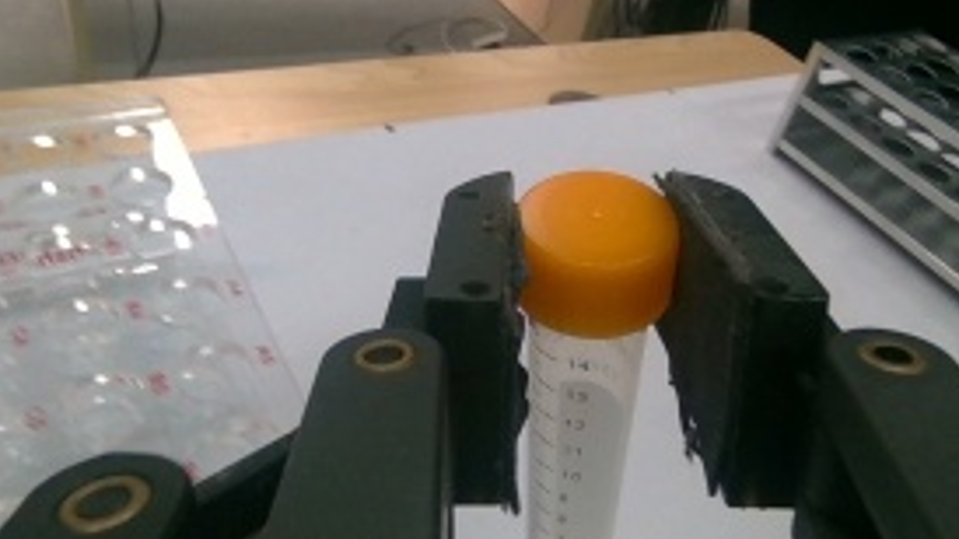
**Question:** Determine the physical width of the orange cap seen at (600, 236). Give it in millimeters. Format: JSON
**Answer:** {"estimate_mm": 18}

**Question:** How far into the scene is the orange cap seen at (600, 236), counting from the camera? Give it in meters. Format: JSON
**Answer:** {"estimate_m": 0.092}

